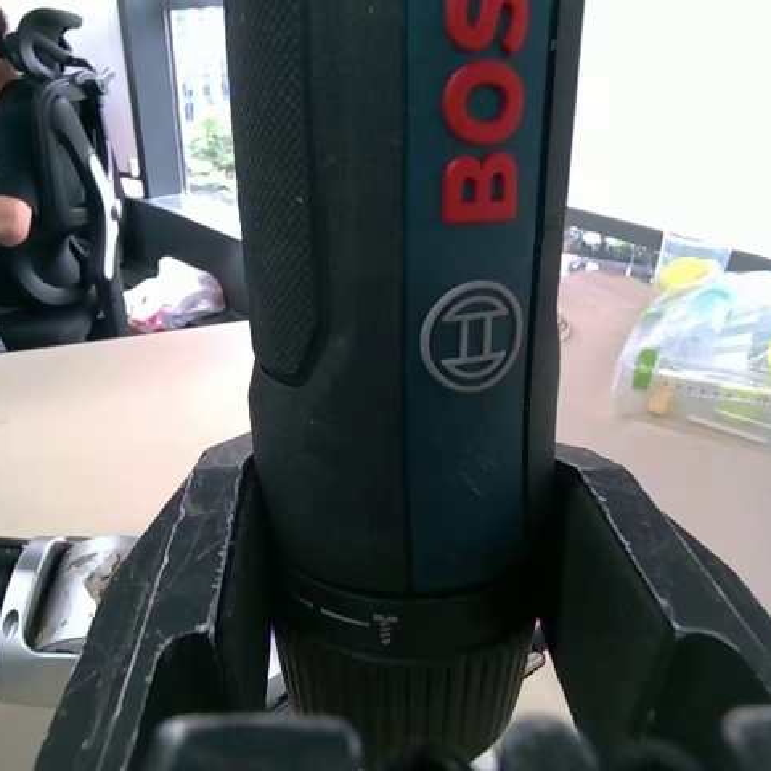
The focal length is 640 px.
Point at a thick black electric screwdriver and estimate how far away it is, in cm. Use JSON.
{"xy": [403, 127], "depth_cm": 5.7}
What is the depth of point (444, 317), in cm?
6.2
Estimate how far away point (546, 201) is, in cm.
6.3
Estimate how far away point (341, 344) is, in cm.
6.3
